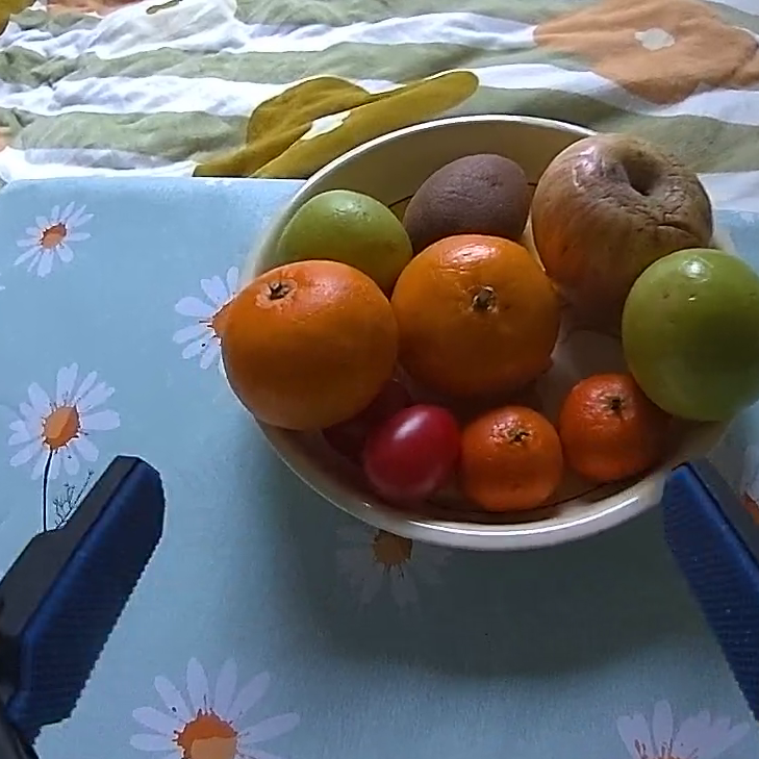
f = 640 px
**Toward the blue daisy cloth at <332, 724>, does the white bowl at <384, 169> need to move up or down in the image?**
Down

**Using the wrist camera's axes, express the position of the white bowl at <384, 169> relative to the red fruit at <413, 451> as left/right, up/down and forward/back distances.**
Left 1.3 cm / up 10.7 cm / forward 10.4 cm

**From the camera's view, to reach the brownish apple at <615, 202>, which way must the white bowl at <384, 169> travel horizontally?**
Right

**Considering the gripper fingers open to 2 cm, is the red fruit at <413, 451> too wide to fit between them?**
Yes

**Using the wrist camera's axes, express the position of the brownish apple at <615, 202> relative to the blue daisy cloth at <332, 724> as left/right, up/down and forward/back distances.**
Right 9.7 cm / up 17.6 cm / forward 3.4 cm

